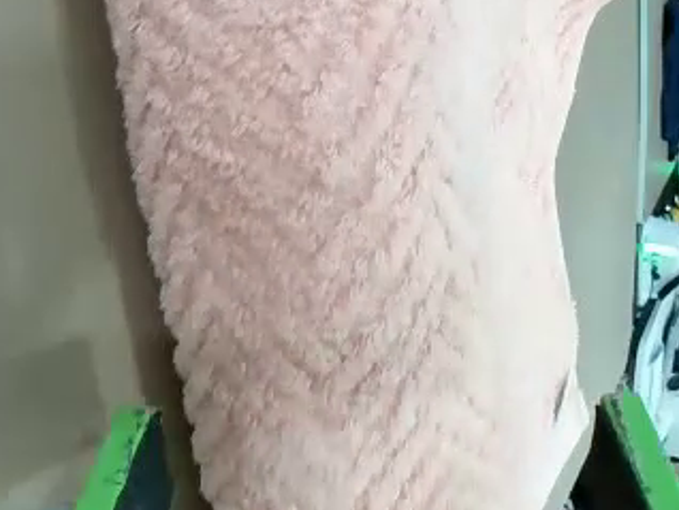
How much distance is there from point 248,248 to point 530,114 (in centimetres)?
11.0

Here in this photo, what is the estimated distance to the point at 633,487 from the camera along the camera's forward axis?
0.383ft

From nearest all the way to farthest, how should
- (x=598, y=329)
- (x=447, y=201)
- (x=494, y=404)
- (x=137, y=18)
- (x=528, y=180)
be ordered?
(x=137, y=18) → (x=447, y=201) → (x=494, y=404) → (x=528, y=180) → (x=598, y=329)

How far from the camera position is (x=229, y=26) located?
0.122 metres

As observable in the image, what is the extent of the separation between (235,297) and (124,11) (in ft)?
0.179

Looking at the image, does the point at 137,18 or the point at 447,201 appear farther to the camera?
the point at 447,201

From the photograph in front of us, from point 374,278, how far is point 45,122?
69 millimetres

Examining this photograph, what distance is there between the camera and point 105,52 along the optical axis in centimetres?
15.0

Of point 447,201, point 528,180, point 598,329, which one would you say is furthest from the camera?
point 598,329

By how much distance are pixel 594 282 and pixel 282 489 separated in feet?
1.631

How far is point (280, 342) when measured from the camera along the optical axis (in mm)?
142

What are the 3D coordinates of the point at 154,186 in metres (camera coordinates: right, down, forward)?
(-0.033, -0.012, 0.137)

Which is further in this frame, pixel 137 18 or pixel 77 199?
pixel 77 199

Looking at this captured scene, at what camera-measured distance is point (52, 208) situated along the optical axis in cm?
14.3

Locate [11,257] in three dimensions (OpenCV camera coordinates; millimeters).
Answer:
(-61, 1, 136)

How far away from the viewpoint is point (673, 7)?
1746 mm

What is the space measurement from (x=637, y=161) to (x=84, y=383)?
0.694 meters

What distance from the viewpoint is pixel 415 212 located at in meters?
0.141

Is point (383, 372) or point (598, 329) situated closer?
point (383, 372)

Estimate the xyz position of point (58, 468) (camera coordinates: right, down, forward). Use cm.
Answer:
(-5.8, 4.5, 15.0)

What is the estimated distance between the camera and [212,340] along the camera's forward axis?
0.145 m

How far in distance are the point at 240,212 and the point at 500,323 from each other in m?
0.077

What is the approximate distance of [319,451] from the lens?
14.9 centimetres
